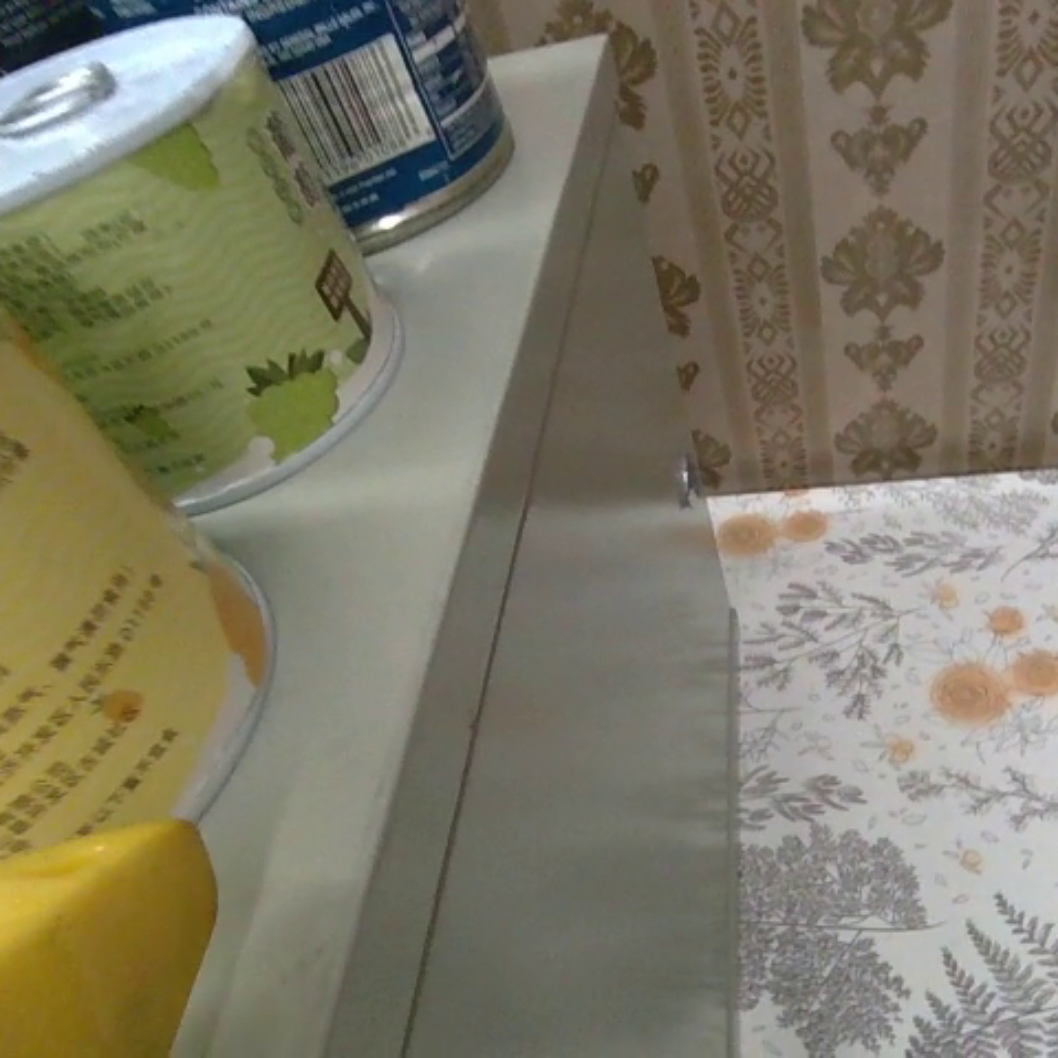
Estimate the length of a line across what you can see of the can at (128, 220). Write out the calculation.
Physical size ≈ 9.6 cm
Endpoints: (46, 60), (265, 485)
Size in the image = √((265 − 46)² + (485 − 60)²) = 478 px
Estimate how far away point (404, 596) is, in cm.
13.5
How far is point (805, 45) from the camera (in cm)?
41.8
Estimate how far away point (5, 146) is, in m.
0.14
